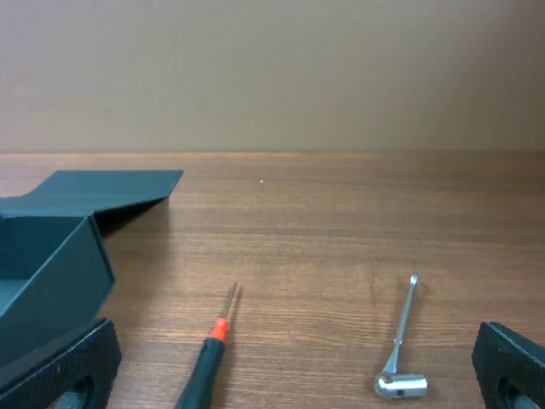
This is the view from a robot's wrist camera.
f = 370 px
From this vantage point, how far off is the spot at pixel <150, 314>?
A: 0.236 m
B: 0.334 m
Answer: B
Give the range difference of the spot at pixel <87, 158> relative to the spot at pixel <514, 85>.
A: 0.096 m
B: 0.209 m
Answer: A
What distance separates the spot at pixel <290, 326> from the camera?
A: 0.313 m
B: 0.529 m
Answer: A
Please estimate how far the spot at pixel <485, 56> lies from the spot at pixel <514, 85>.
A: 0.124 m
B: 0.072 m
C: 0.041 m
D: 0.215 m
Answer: B
